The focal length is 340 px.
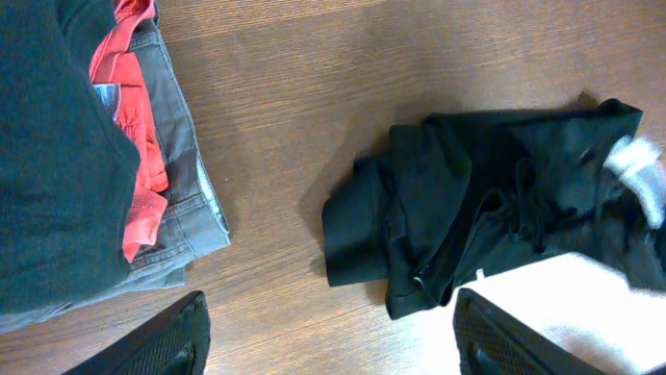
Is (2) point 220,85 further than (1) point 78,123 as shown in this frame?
Yes

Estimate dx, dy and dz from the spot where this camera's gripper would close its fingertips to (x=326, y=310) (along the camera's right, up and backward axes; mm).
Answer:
(-9, -108, -296)

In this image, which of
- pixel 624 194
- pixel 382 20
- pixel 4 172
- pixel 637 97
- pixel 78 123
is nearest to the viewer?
pixel 4 172

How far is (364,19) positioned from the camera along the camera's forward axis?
0.38 m

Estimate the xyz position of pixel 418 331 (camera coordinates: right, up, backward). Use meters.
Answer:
(0.104, -0.178, -0.417)

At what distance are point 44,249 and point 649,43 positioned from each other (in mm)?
711

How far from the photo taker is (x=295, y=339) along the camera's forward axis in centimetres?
38.6

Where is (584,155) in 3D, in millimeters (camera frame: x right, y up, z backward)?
(295, 38, -396)

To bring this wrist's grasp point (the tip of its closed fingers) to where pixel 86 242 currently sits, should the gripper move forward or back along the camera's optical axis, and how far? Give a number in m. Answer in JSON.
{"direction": "forward", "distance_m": 0.146}

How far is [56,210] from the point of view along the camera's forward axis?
22.7 cm

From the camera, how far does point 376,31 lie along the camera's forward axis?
0.38 m

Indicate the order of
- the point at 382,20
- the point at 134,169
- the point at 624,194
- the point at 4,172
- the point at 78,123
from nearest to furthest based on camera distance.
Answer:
the point at 4,172 → the point at 78,123 → the point at 134,169 → the point at 624,194 → the point at 382,20

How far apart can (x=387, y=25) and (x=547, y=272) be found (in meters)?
0.38

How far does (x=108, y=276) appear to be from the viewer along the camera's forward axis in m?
0.26

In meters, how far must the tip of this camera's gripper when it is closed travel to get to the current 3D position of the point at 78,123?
0.25

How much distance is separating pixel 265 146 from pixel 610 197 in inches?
13.97

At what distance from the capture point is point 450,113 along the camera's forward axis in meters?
0.41

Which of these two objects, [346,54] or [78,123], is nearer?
[78,123]

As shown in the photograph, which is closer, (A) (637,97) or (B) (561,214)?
(B) (561,214)

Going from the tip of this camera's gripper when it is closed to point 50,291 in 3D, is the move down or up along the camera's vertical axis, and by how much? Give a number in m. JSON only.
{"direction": "down", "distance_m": 0.038}

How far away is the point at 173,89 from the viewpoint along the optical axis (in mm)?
311

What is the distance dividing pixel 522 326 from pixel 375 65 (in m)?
0.36

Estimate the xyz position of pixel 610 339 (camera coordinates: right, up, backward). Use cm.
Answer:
(39.4, -21.5, -47.8)

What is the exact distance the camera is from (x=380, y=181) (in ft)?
1.18

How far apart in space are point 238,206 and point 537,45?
418 mm

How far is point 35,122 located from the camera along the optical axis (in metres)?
0.23

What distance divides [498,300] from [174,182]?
41.2 cm
